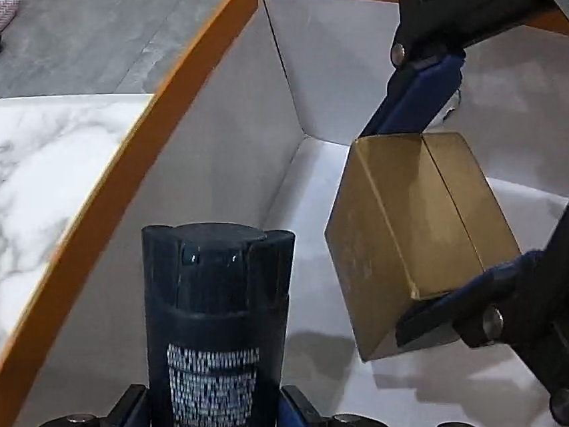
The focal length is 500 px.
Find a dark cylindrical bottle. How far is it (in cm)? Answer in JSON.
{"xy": [217, 281], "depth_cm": 11.8}
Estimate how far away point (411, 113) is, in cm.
14.2
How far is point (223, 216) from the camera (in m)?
0.21
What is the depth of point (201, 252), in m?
0.12
